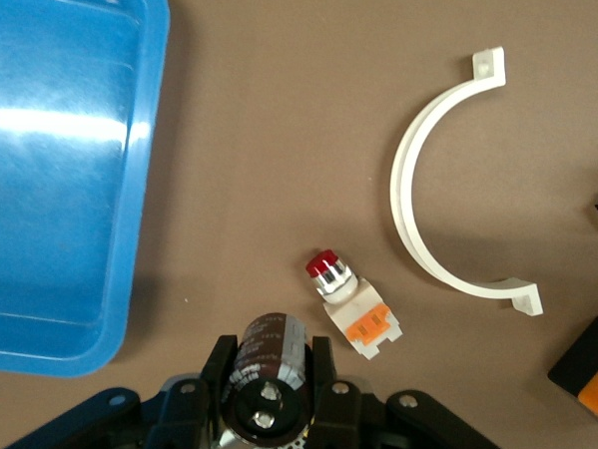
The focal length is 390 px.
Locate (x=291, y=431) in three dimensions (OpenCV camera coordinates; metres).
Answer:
(-0.002, 0.065, 0.120)

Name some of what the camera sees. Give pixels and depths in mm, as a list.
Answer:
- capacitor (273, 368): 121 mm

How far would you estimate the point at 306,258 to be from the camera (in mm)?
288

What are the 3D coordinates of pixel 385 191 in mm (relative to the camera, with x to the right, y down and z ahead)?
(65, -25, 289)

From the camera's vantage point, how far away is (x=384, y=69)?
0.915ft

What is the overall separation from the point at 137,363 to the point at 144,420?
0.637 feet

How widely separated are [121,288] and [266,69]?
17.6 centimetres

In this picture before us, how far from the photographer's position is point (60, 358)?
0.246m

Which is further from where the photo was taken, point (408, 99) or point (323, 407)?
point (408, 99)

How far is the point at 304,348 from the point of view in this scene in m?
0.144

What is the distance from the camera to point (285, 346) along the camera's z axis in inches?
5.28

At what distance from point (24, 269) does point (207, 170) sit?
0.143 m

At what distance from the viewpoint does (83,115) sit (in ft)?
0.843

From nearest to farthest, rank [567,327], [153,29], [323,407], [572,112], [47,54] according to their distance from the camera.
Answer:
[323,407], [153,29], [47,54], [572,112], [567,327]

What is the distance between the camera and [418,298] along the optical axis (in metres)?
0.302

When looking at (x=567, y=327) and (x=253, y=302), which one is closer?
(x=253, y=302)

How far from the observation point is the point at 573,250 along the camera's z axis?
12.32 inches

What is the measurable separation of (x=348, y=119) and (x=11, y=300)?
0.883 feet
